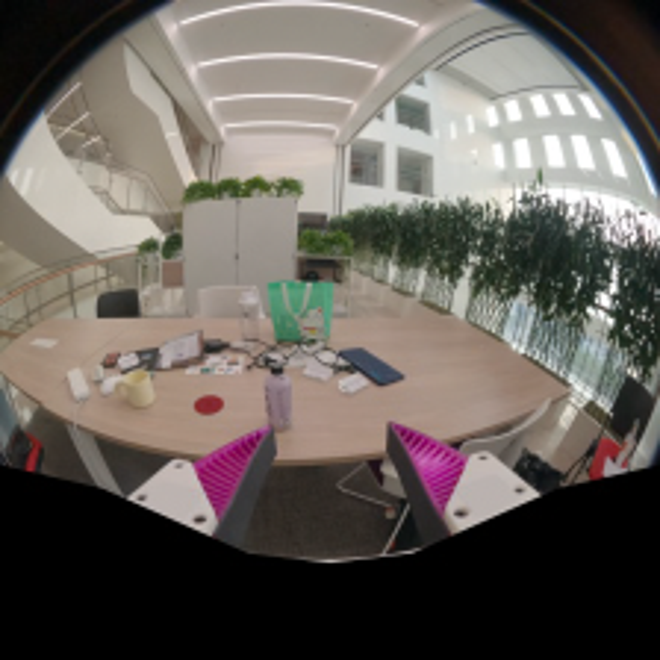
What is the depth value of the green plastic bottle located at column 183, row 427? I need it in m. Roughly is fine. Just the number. not in view
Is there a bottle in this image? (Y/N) Y
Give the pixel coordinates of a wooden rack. not in view
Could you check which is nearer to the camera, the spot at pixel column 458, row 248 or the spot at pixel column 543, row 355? spot at pixel column 543, row 355
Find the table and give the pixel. column 443, row 360
